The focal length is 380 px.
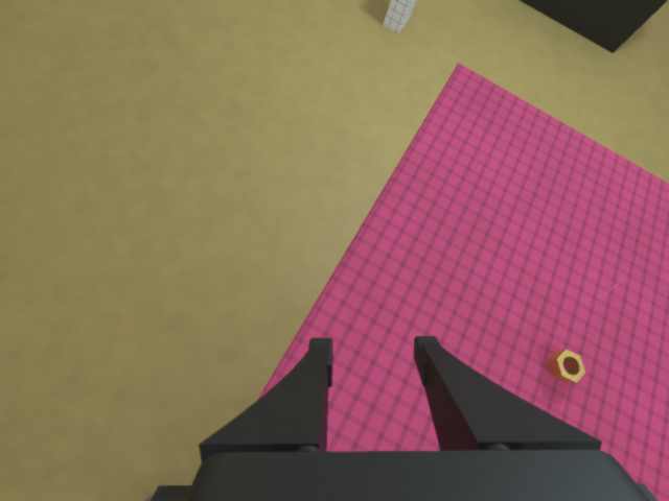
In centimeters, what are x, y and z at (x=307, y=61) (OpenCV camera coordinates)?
(-11.0, -78.2, 154.6)

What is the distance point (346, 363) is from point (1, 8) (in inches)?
75.48

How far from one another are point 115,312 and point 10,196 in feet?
1.629

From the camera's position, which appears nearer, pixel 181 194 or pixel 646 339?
pixel 646 339

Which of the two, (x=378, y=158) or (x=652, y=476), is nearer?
(x=652, y=476)

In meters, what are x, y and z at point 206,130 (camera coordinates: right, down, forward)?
(-0.459, -0.429, 1.345)

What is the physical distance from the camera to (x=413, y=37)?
171.0 cm

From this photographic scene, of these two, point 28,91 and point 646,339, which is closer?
point 646,339

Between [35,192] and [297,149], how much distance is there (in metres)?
0.843

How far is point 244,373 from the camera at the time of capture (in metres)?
1.087

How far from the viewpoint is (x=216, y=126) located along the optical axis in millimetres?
1359

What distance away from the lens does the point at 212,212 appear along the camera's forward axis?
1241 mm

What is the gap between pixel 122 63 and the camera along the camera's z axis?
1.381 metres

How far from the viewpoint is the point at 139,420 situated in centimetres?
100.0

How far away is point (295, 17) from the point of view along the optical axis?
1.620m

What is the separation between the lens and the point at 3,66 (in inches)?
50.81

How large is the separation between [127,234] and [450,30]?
166.0 centimetres

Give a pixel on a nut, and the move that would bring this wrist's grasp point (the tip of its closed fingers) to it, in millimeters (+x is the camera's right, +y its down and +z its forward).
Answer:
(572, 363), offset (157, 47, 137)
